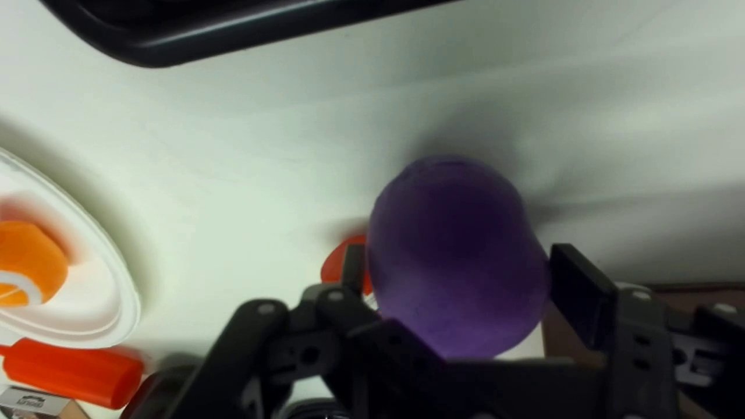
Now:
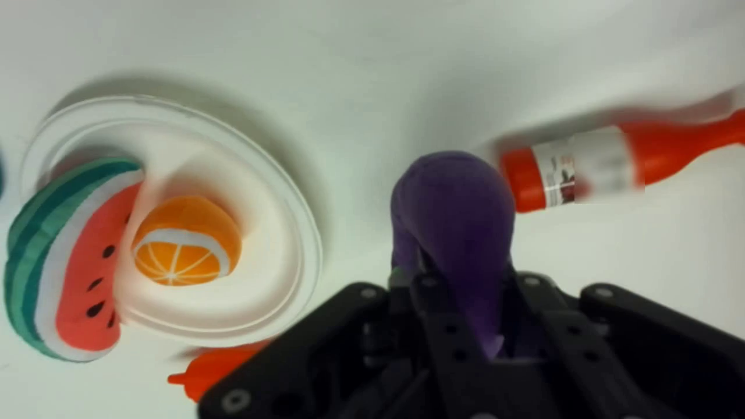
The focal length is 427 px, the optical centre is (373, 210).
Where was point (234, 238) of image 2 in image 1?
[52, 272]
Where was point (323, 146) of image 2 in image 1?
[152, 222]
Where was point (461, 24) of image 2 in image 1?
[283, 178]
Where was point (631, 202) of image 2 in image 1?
hidden
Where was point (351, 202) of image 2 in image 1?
[175, 271]
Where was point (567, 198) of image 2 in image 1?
hidden
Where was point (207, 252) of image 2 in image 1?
[11, 288]
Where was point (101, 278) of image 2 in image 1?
out of view
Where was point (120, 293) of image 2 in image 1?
out of view
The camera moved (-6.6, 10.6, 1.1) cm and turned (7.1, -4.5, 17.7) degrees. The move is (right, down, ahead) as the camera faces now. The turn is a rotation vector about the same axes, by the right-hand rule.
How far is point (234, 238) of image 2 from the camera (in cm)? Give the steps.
Same point in image 1: (52, 272)
Lens distortion: small
Without the rotation = (52, 272) rotated by (-7.1, 4.5, -17.7) degrees = (131, 411)
Disparity in y = 411 − 238 = 173 px
Pixels from centre = 411 − 210 = 201 px
Depth = (focal length × move down − pixels from centre × move ahead) ÷ disparity = (427 × 10.6 − 201 × 1.1) ÷ 173 = (4526.2 − 221.1) ÷ 173 = 4305.1 ÷ 173 = 24.9 cm
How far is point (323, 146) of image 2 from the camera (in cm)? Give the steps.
Same point in image 1: (152, 222)
Lens distortion: small
Without the rotation = (152, 222) rotated by (-7.1, 4.5, -17.7) degrees = (210, 334)
Disparity in y = 334 − 146 = 188 px
Pixels from centre = 334 − 210 = 124 px
Depth = (focal length × move down − pixels from centre × move ahead) ÷ disparity = (427 × 10.6 − 124 × 1.1) ÷ 188 = (4526.2 − 136.4) ÷ 188 = 4389.8 ÷ 188 = 23.4 cm
